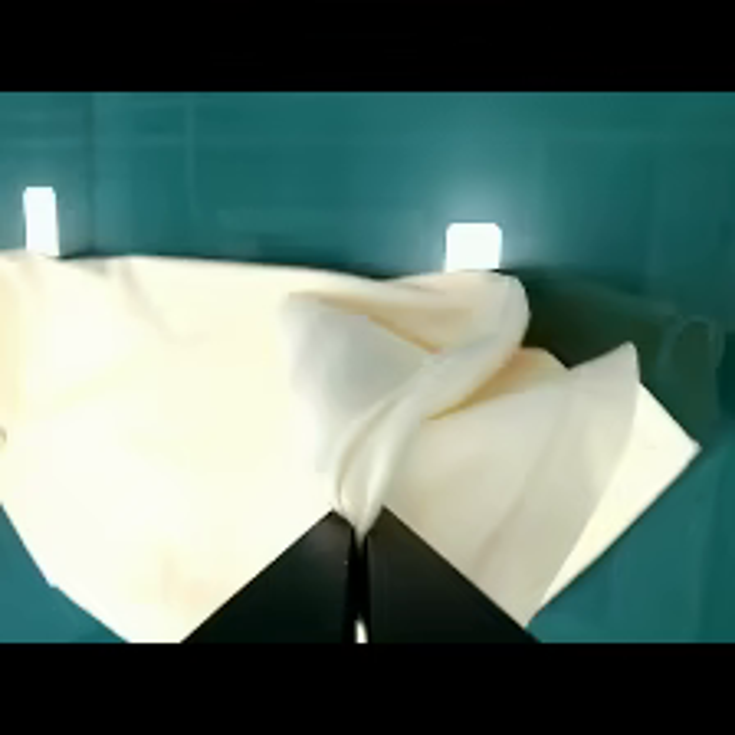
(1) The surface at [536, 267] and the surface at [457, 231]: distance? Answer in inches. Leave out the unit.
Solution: 1.5
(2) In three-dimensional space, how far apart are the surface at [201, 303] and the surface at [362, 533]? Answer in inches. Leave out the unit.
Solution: 9.8
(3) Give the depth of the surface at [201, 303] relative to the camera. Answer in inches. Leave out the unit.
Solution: 14.7
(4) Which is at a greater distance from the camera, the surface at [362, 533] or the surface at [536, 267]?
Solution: surface at [536, 267]
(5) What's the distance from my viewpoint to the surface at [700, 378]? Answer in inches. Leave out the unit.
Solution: 11.9
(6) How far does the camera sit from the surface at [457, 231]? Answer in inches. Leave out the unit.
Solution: 13.3
